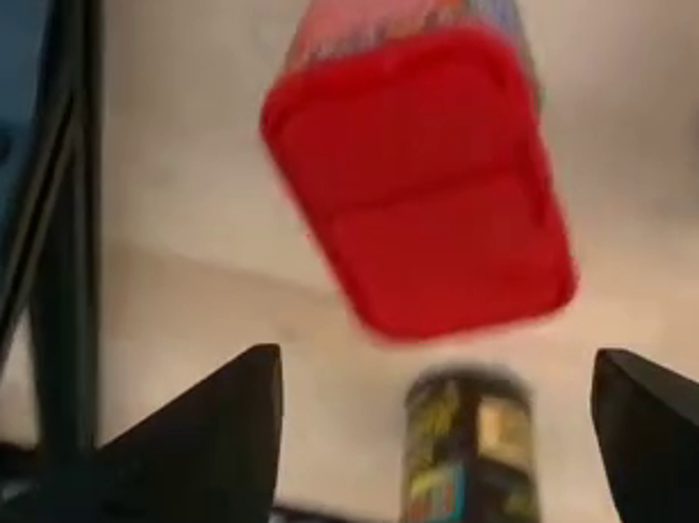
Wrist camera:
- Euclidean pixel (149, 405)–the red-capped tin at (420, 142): 9 inches
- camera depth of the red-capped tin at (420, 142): 5 inches
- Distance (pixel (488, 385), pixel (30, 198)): 7 inches
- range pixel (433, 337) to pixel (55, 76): 5 inches
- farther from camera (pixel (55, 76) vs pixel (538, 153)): Pixel (55, 76)
